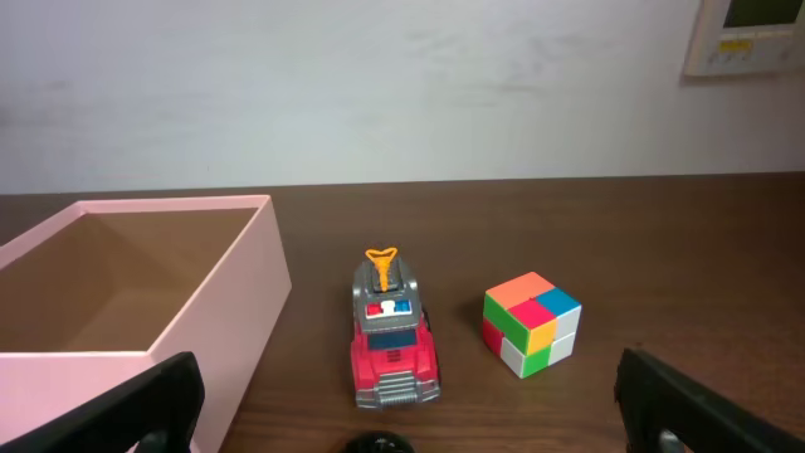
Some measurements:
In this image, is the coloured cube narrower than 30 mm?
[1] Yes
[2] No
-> 2
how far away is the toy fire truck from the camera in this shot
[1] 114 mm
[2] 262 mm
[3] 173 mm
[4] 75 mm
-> 2
